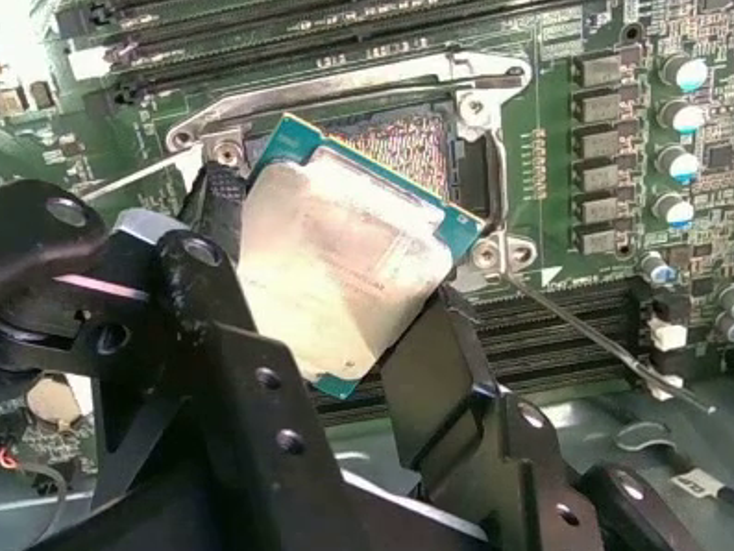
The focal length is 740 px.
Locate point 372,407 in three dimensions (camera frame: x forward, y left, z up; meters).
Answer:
(0.257, -0.002, -0.046)

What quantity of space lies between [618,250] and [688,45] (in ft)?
0.204

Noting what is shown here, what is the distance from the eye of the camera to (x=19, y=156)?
0.669ft

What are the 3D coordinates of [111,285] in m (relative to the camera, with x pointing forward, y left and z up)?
(0.100, 0.036, -0.001)

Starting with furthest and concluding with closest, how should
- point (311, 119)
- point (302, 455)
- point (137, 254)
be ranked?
point (311, 119) > point (137, 254) > point (302, 455)

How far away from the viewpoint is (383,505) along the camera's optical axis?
8.7 centimetres

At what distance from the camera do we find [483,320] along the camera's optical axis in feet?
0.806

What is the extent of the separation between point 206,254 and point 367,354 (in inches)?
2.12

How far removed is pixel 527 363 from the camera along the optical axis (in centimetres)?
25.6

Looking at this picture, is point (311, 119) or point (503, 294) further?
point (503, 294)

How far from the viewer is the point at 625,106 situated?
0.712 feet

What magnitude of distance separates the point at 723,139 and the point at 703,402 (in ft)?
0.296

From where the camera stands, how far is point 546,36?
0.673 feet

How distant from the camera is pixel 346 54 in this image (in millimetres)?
201

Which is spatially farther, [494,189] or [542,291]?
[542,291]

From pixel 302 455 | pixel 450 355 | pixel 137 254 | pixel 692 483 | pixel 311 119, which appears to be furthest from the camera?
pixel 692 483

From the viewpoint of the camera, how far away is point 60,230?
0.309 ft

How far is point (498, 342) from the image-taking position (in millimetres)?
251

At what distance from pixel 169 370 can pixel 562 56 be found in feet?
0.514

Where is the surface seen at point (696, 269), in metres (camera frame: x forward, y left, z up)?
(0.245, -0.103, 0.002)
